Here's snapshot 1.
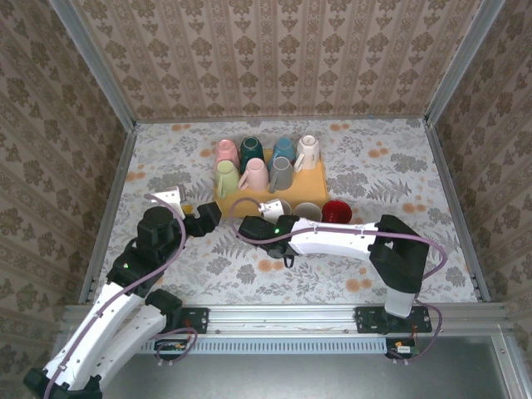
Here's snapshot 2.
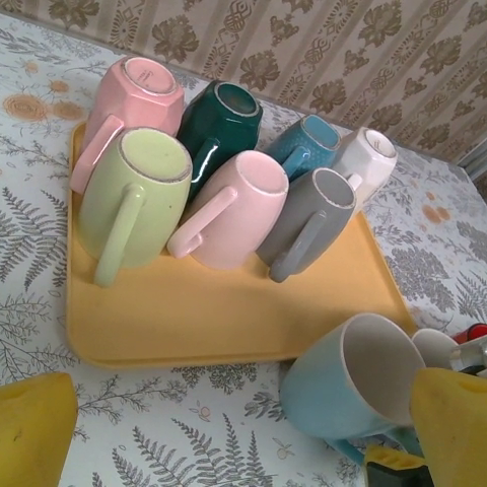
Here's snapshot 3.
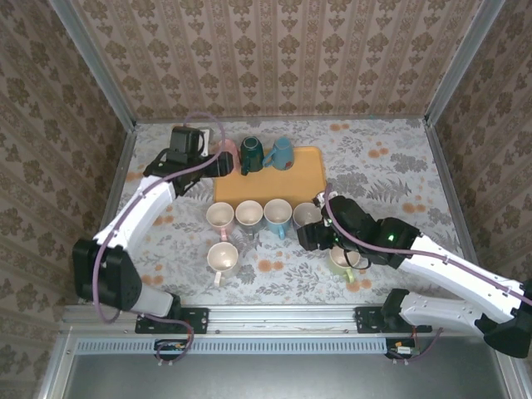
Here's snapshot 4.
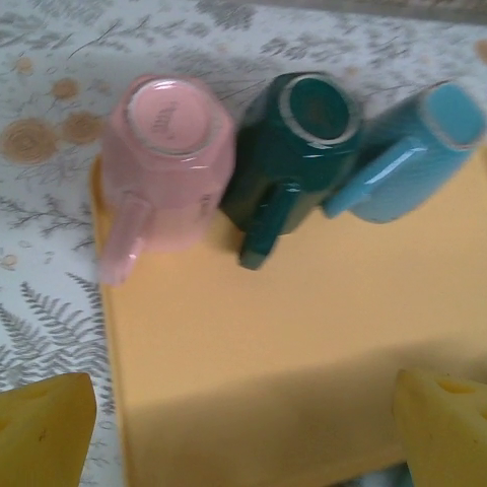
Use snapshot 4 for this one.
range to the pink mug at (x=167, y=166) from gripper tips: 5.1 in
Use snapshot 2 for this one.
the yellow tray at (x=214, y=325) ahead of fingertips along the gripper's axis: 8.7 in
